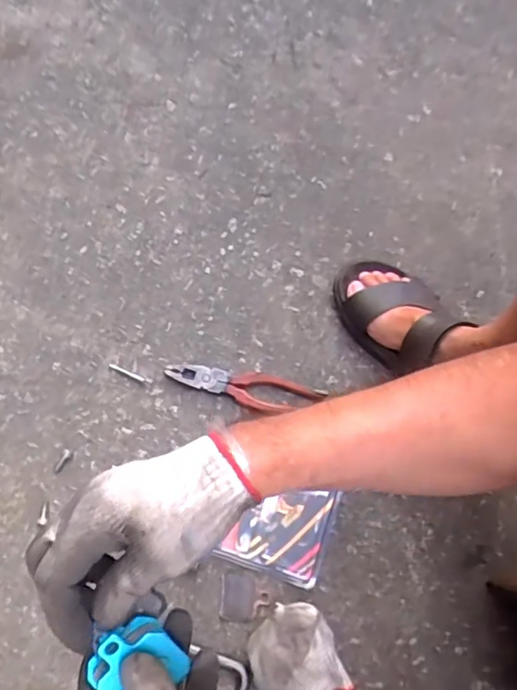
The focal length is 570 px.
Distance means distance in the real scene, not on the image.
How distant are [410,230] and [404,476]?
51.6cm

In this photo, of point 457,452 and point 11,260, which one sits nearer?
point 457,452

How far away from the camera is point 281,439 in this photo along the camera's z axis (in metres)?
0.34

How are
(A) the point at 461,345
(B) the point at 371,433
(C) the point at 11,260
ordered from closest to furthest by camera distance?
(B) the point at 371,433, (A) the point at 461,345, (C) the point at 11,260

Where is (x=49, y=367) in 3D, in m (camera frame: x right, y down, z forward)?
(-0.260, 0.028, 0.712)

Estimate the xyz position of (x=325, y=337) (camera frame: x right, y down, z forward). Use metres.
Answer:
(0.086, -0.008, 0.743)

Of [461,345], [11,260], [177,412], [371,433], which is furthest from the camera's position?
[11,260]

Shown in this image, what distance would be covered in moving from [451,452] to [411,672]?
0.38 m

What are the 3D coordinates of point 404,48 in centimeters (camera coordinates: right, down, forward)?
(23.3, -47.1, 95.6)

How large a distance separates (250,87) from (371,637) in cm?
77.1

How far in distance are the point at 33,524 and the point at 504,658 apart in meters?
0.55

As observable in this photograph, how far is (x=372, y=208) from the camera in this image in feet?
2.67

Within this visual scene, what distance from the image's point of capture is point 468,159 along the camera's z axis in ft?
2.82

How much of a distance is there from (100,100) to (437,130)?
501mm

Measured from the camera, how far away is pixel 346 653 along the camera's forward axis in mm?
604

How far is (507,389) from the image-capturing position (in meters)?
0.35

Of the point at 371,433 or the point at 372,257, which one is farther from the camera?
the point at 372,257

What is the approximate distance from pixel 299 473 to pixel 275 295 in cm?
44.3

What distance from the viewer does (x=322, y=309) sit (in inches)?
29.81

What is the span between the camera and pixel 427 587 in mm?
631

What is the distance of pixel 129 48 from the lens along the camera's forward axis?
0.91m

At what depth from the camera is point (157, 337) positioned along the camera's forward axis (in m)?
0.73

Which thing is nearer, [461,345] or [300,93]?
[461,345]
